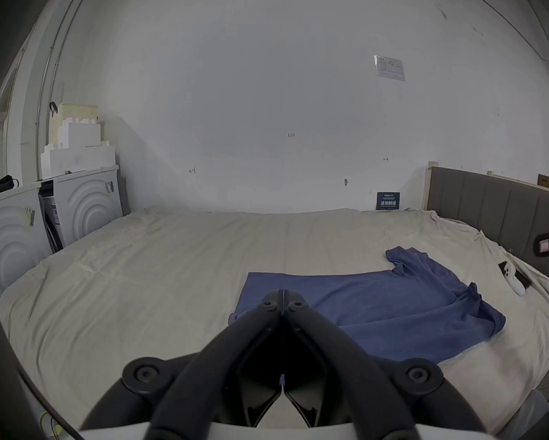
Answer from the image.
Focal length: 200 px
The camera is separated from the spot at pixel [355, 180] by 114 cm.
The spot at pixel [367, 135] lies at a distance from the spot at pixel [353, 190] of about 36 cm.
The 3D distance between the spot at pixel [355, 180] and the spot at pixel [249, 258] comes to 85 cm.
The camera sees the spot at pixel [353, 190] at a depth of 116 cm.
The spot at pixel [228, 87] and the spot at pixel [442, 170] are 140 cm apart.
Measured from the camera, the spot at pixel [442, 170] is 87 cm away.
